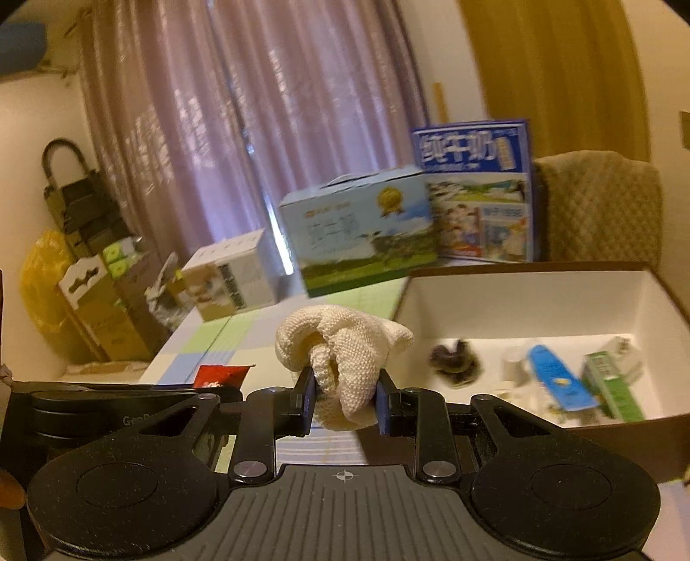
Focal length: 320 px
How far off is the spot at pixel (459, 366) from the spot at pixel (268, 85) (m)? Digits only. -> 1.485
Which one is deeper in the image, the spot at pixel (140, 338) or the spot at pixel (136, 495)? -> spot at pixel (140, 338)
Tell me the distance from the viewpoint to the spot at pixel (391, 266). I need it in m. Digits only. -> 0.639
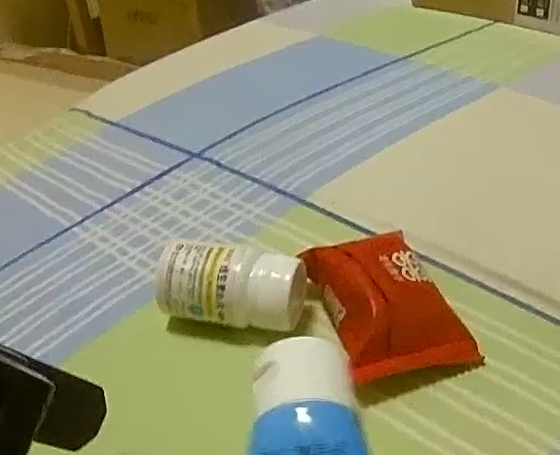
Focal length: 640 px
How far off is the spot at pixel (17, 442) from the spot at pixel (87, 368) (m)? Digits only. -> 0.122
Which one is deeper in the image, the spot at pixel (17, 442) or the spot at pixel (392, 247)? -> spot at pixel (392, 247)
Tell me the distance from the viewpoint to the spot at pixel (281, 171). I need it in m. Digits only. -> 0.313
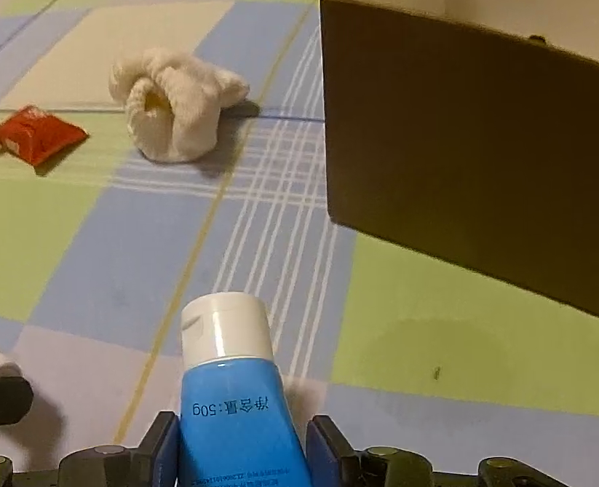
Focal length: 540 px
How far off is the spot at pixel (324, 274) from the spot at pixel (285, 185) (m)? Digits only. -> 0.066
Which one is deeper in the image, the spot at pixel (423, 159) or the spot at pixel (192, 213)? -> spot at pixel (192, 213)
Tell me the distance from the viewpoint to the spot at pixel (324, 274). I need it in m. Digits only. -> 0.253
